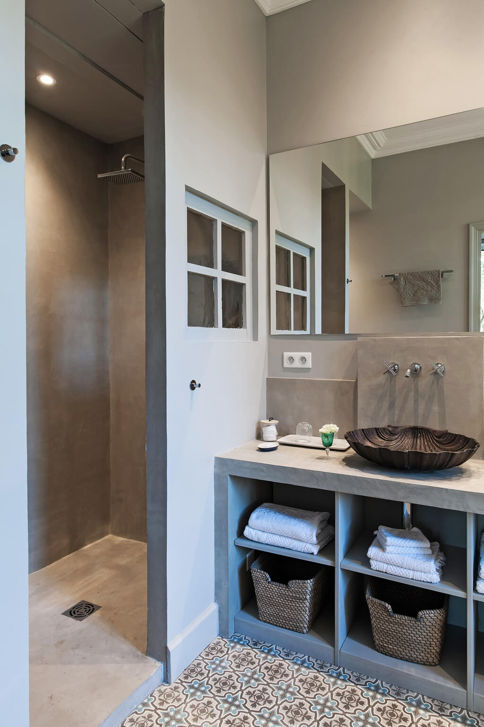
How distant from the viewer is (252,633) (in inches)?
79.1

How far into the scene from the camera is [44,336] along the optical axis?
258 cm

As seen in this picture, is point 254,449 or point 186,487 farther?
point 254,449

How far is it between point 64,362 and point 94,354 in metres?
0.24

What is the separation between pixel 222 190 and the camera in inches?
80.8

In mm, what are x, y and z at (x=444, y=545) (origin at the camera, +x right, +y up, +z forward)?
(862, -776, 2020)

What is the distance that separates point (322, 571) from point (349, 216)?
1594mm

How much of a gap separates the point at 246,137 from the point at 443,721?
2438 mm

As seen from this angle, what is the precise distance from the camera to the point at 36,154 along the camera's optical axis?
2506 millimetres

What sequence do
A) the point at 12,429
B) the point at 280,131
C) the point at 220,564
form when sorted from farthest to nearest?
1. the point at 280,131
2. the point at 220,564
3. the point at 12,429

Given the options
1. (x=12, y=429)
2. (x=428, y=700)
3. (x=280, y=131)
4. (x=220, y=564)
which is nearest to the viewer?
(x=12, y=429)

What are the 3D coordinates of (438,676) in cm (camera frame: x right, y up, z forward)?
(70, -111, 167)

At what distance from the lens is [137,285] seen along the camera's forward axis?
114 inches

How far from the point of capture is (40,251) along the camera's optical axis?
2549mm

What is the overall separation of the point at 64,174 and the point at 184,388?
1651 millimetres

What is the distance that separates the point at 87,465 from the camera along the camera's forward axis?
286cm

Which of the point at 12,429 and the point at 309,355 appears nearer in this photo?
the point at 12,429

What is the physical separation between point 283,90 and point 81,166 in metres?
1.24

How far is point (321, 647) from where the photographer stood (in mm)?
1853

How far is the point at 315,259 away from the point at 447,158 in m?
0.70

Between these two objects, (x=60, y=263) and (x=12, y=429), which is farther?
(x=60, y=263)

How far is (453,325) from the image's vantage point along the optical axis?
199 centimetres

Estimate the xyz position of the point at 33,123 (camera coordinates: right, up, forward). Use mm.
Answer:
(-1096, 1257, 2484)
